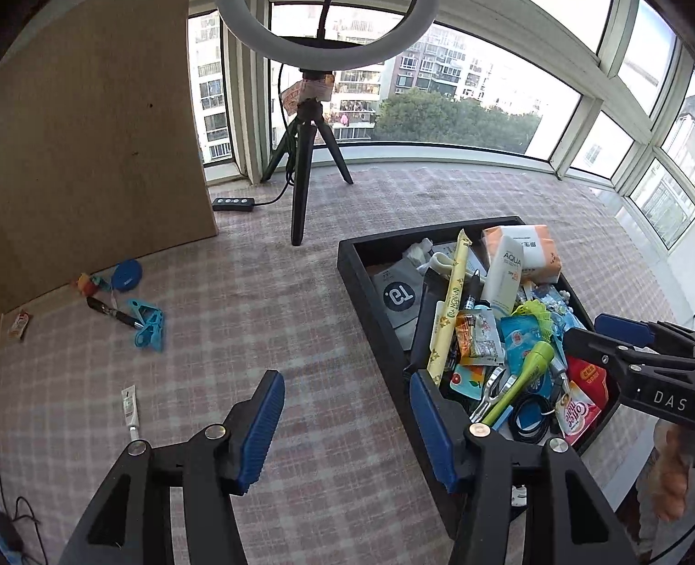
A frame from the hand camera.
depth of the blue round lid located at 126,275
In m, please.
Around 0.305 m.
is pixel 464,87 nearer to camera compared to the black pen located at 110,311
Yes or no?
no
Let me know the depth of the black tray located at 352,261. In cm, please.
Depth: 30.9 cm.
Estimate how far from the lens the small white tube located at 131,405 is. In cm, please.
I'd say 22.2 cm.
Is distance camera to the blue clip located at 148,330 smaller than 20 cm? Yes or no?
no
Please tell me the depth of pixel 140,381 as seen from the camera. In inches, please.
Somewhere near 9.6 in.
